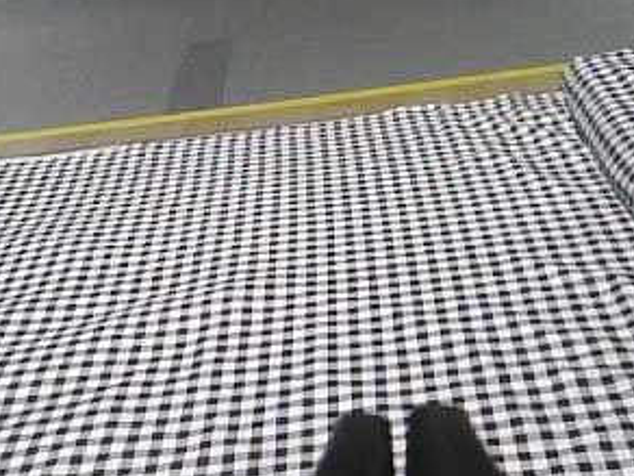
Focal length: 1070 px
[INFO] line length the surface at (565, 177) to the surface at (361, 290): 31 centimeters.
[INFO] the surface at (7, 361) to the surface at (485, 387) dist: 46 centimeters.
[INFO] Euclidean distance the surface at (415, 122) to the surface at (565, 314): 53 centimeters.
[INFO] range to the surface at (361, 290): 106 centimeters.
